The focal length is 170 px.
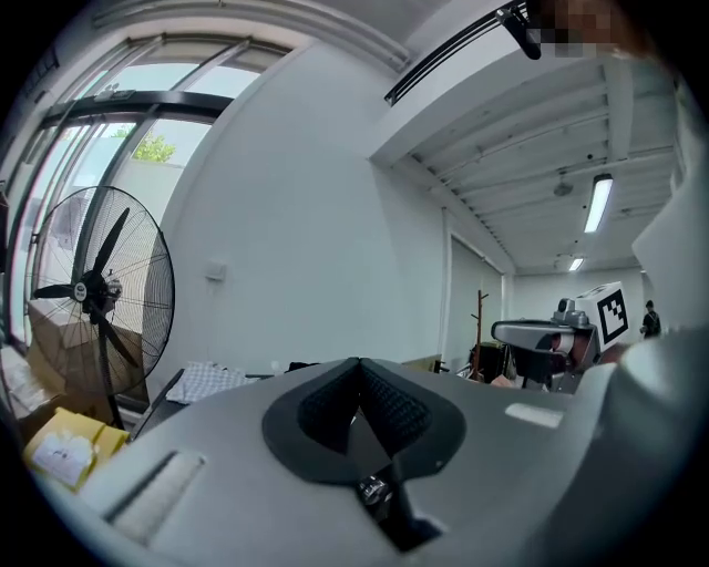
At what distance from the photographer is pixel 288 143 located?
0.852 meters

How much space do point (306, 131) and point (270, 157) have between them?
14.43 inches

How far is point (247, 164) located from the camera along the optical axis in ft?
2.403

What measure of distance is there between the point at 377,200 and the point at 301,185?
578 mm

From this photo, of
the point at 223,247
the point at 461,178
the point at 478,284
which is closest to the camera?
the point at 223,247

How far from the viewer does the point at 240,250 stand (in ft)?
2.403

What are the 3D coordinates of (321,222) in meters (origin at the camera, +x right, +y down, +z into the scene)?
(-0.217, -0.349, 0.969)

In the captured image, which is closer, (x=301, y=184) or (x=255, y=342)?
(x=255, y=342)

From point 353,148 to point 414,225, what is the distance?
32.94 inches

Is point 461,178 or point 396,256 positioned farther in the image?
point 461,178

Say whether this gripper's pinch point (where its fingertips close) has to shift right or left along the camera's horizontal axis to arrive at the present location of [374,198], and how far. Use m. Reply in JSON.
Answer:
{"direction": "right", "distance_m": 0.124}

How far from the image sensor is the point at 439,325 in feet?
5.240

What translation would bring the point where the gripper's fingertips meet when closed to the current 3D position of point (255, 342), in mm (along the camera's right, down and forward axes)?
(-527, 269, 631)

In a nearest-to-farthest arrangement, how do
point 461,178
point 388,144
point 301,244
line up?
point 301,244
point 388,144
point 461,178

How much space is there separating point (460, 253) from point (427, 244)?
112.0 cm

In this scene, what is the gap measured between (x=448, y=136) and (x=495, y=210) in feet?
4.774

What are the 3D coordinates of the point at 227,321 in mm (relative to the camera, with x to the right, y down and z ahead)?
(-633, 206, 681)

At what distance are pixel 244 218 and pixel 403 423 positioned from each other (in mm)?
988

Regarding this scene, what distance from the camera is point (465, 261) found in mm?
2348

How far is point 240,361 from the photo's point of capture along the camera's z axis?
2.269ft

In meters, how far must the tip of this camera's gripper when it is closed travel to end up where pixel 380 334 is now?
1.115

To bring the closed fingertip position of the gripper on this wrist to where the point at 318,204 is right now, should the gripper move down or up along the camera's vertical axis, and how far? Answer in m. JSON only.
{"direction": "up", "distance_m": 0.517}

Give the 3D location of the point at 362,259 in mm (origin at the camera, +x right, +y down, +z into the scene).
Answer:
(35, -134, 1114)

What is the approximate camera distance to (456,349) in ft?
6.771

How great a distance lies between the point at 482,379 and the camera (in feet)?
4.579

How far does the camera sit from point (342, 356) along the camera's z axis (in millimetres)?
988

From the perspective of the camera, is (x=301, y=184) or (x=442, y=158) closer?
(x=301, y=184)
